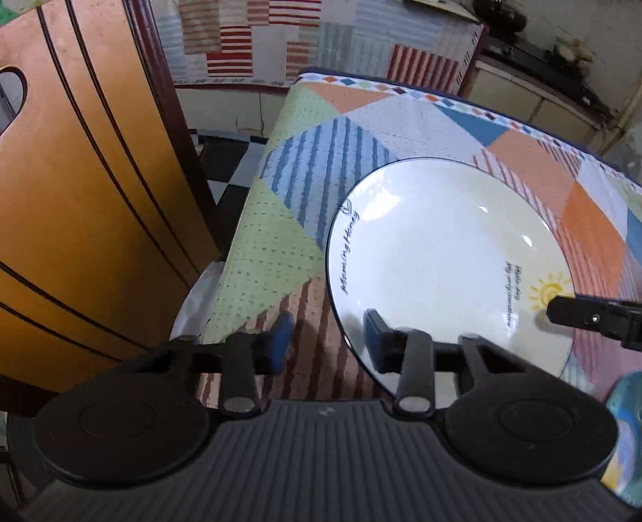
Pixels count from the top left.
From this vantage point, how far off is the point at (335, 353) (centimeters)?
Approx. 17.8 centimetres
what is distance of the point at (149, 37) to the camera
Report lengths in centimeters.
Approx. 21.6 centimetres
How far would I have to move to get from the point at (460, 29) to the point at (512, 304) in a straight line (centimeters)?
Approx. 99.5 centimetres
